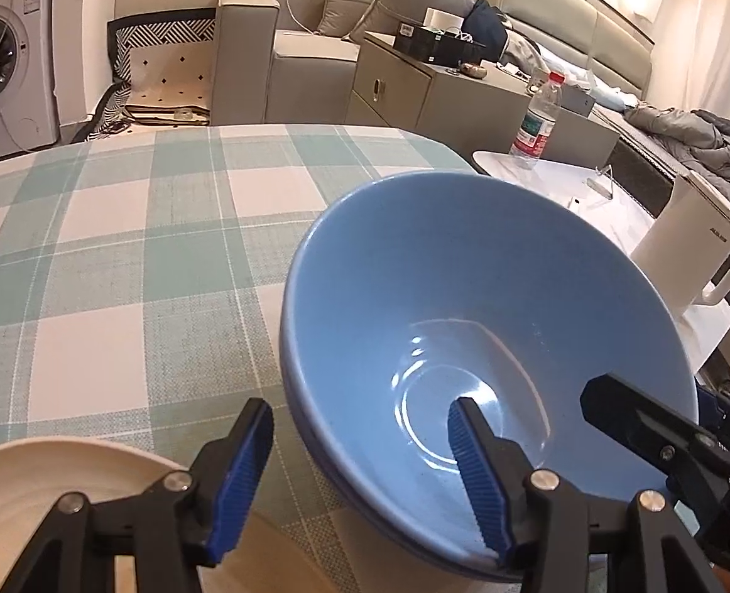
- How far is point <315, 530> from where the picture was taken? (Unit: centimeters)
- approx. 15.1 cm
- From the camera, how far is point <605, 306>? (Unit: centimeters)
- approx. 17.4 cm
- I want to know how far point <216, 428> is from the camera. (Unit: centimeters)
- approx. 17.3 cm
- So how far away from us is point <196, 27> in this picture? (Unit: centimeters)
- approx. 138.9 cm
